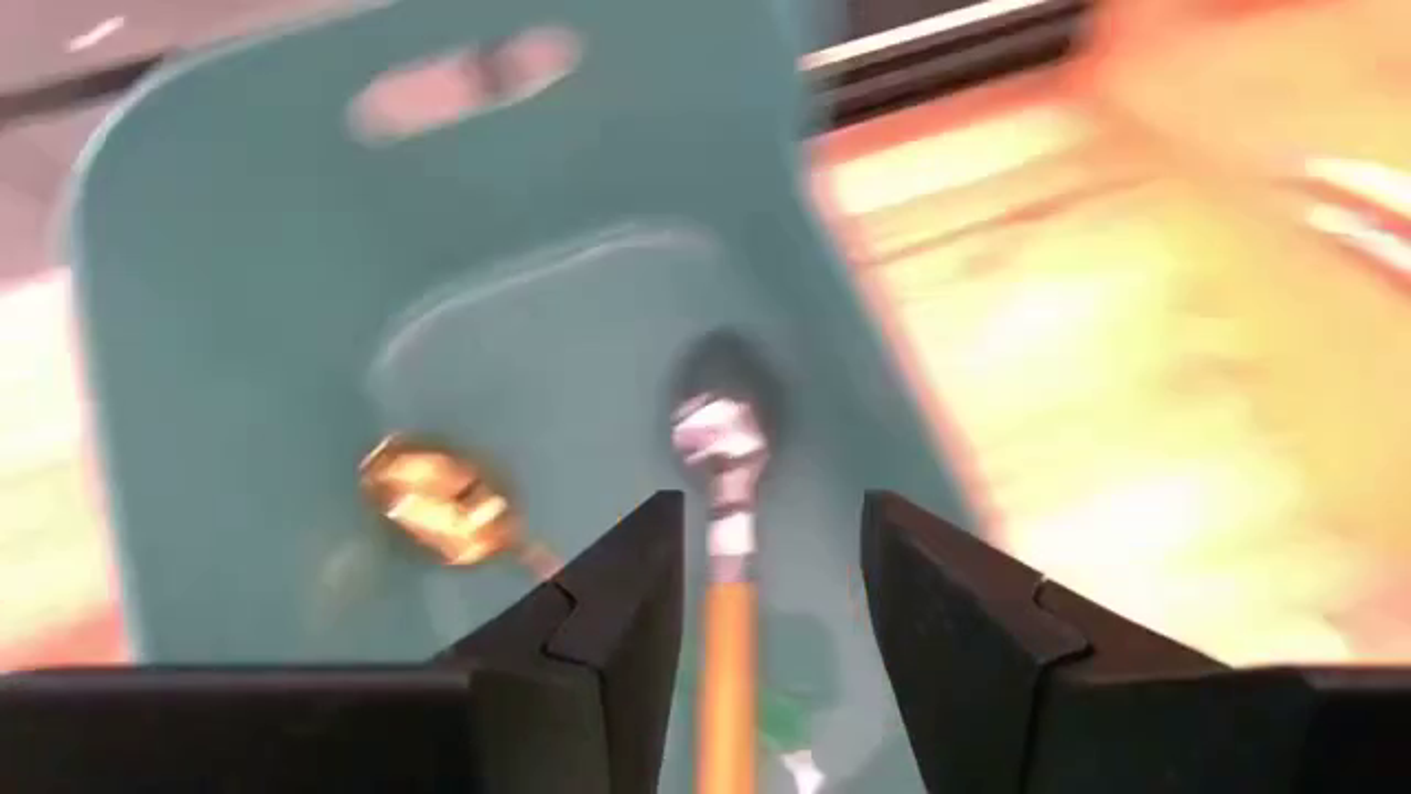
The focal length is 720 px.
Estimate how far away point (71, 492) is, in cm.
25.2
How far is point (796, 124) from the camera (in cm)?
21.0
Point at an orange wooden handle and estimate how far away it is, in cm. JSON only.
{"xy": [728, 664], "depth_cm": 22.9}
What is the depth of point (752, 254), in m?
0.270
